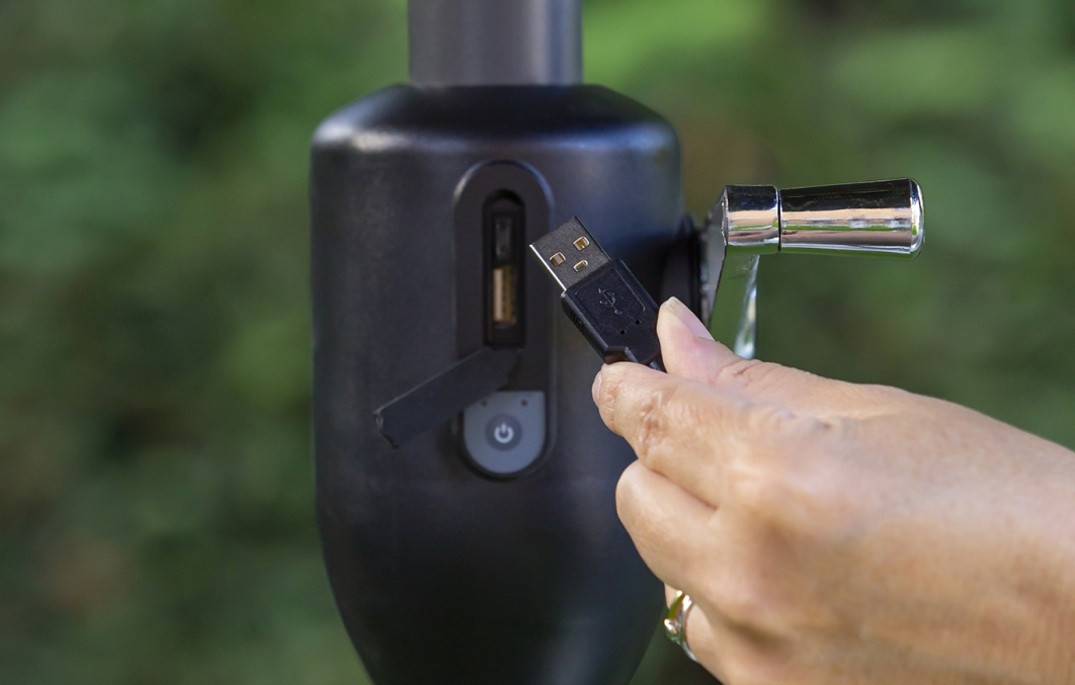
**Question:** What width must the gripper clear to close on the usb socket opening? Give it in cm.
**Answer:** 0.8 cm

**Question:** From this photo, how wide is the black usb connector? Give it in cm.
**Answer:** 1.6 cm

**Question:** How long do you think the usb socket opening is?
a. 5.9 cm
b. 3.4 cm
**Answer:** b

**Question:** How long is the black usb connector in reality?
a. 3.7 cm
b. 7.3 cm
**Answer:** a

